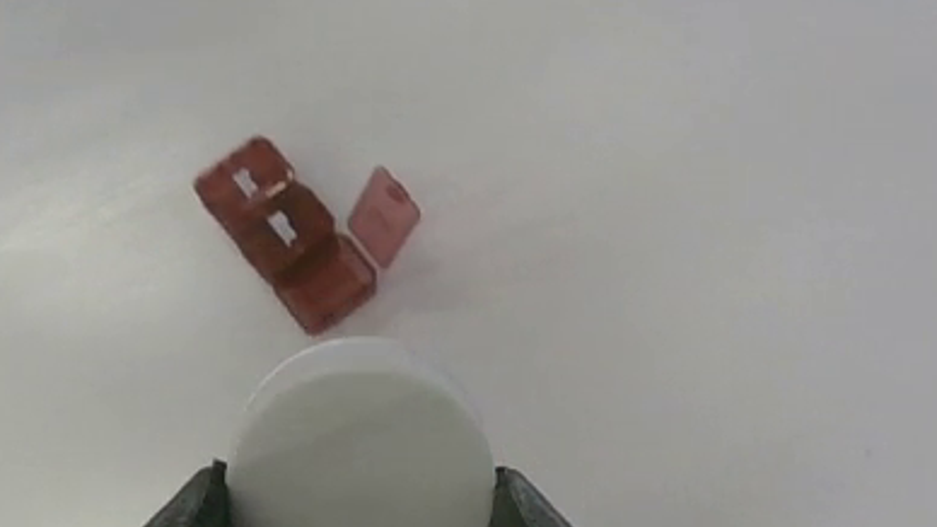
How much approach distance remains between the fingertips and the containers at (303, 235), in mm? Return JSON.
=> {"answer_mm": 218}
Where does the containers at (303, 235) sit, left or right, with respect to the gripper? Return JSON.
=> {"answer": "left"}
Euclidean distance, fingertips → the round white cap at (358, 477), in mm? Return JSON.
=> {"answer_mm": 18}
